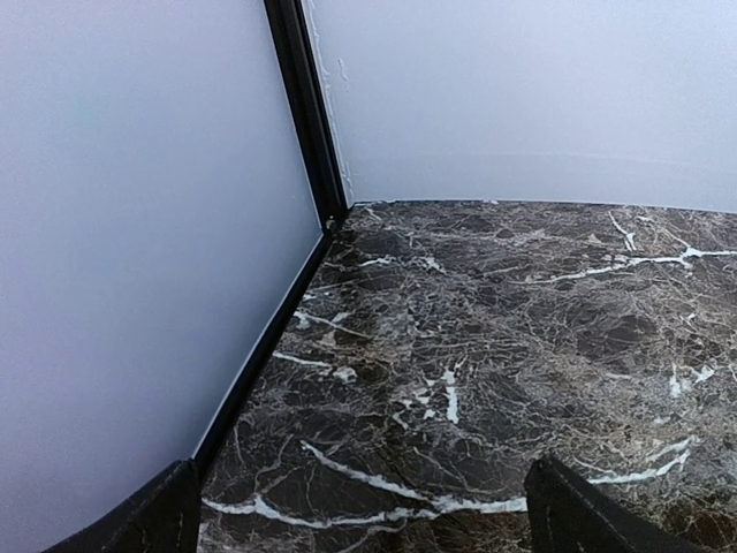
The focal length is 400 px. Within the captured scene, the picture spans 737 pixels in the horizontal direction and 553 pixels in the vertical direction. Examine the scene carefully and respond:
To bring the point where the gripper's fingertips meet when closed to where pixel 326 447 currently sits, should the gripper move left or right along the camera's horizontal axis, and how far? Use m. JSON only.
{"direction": "left", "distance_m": 0.021}

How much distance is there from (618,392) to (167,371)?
0.963 feet

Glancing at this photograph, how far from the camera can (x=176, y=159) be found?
25.0 centimetres

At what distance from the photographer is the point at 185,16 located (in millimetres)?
235

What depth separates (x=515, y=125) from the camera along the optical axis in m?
0.373

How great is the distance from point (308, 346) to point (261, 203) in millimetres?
152

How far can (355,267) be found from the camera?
351 mm

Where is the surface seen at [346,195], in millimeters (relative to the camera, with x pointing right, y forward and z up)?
(-16, 485, 102)

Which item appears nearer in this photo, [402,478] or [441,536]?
[441,536]

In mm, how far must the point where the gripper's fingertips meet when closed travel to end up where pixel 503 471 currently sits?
124

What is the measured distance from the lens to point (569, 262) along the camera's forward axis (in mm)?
302

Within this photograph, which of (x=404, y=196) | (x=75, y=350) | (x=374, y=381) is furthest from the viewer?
(x=404, y=196)

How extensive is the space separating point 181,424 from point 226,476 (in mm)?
68

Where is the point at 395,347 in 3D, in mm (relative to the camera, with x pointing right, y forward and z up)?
(25, 268, -48)

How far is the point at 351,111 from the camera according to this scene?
41.8cm

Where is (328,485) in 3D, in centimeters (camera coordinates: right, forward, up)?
(-1.6, 19.4, -11.3)

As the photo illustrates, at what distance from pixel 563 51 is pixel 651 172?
16.8 cm

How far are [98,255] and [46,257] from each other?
0.116ft

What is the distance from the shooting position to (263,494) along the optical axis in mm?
194

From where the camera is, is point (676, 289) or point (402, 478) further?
point (676, 289)

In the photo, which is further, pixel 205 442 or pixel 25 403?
pixel 205 442

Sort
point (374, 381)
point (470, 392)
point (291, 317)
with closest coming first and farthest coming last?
1. point (470, 392)
2. point (374, 381)
3. point (291, 317)

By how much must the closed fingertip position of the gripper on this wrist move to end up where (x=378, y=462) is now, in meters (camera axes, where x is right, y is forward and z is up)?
(0.008, 0.109, -0.047)

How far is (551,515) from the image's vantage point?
3.04 inches

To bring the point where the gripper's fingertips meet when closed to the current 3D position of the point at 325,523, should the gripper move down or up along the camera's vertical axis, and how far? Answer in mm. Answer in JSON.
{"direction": "down", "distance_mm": 73}

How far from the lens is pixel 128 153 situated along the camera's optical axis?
0.682 feet

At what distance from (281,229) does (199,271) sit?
0.132 metres
